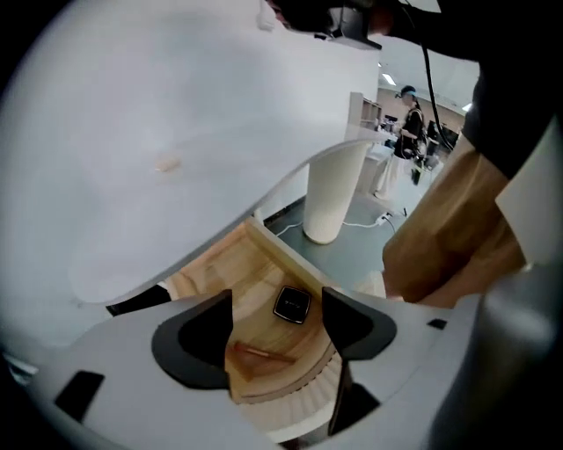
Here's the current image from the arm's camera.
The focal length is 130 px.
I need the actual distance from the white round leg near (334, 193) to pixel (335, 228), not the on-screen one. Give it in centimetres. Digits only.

26.7

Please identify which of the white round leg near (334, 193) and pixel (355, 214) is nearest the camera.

white round leg near (334, 193)

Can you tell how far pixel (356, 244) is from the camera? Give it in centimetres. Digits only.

83.9

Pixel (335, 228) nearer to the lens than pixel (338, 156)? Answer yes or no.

no

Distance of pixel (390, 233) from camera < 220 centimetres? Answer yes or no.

yes

